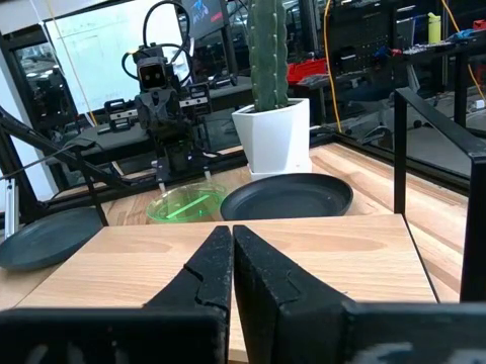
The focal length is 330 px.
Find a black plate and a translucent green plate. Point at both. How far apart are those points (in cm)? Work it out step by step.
Black plate: at (299, 195), depth: about 55.2 cm
Translucent green plate: at (188, 203), depth: about 63.2 cm
Offset in the image plane: about 19.0 cm
Depth offset = 63.2 - 55.2 = 8.0 cm
Straight-line distance = sqrt(offset in the image plane^2 + depth offset^2) = sqrt(19.0^2 + 8.0^2) = 20.6 cm
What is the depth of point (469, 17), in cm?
313.6
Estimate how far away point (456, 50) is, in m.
2.467
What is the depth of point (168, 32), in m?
3.216
